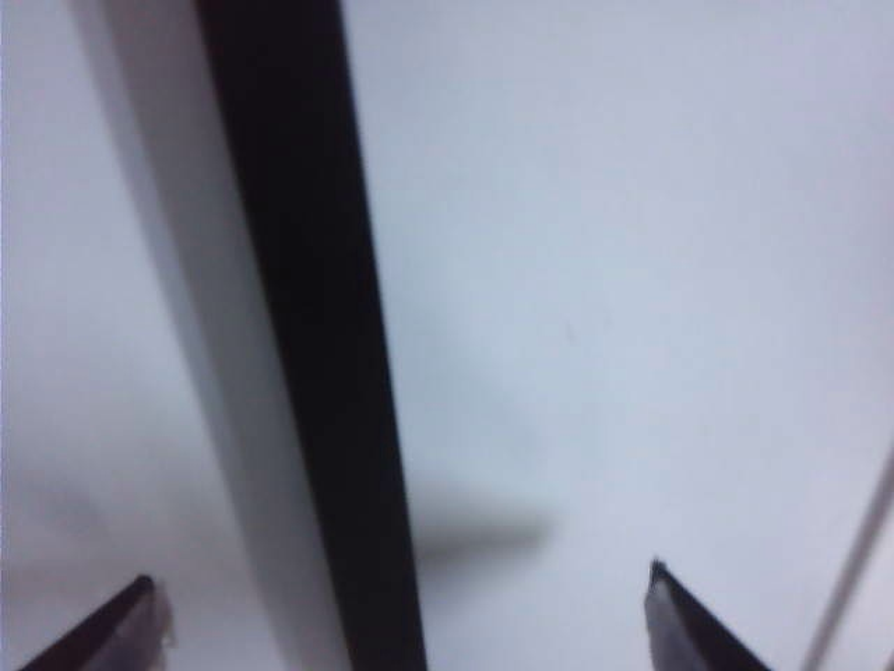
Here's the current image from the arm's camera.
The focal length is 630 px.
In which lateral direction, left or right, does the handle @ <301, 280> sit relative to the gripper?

left

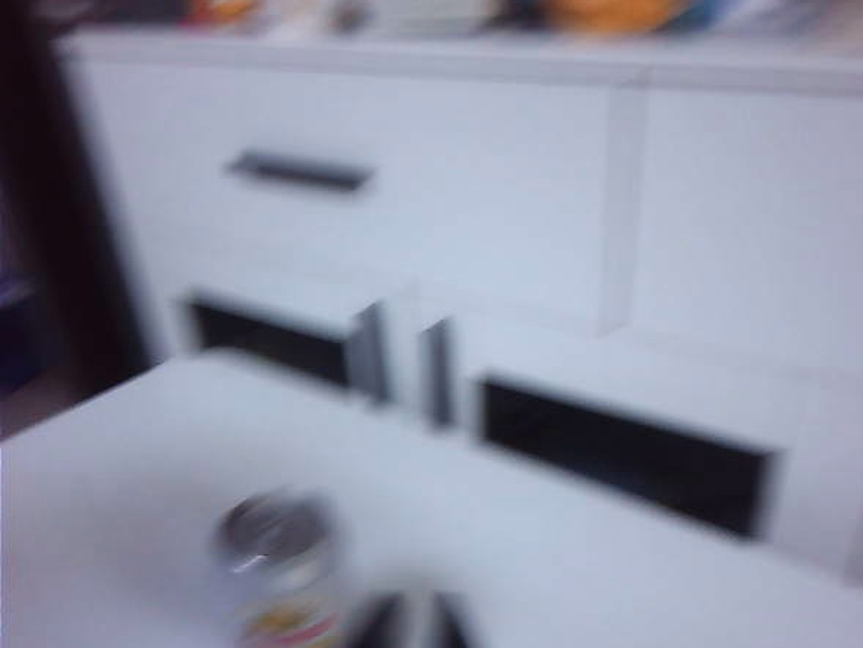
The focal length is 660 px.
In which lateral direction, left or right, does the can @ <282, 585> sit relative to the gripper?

left

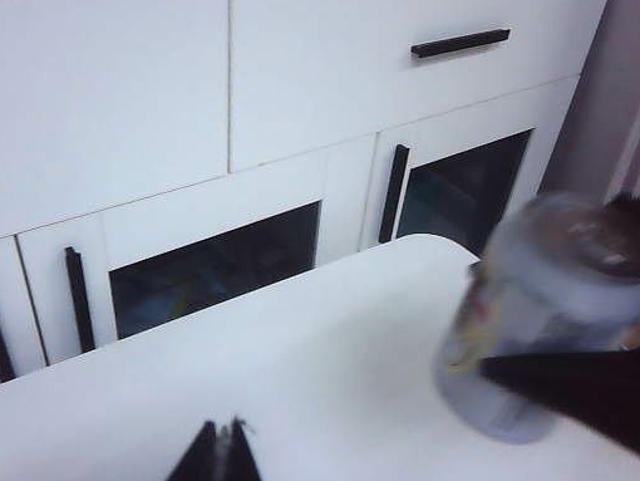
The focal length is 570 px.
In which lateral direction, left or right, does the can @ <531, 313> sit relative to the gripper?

right

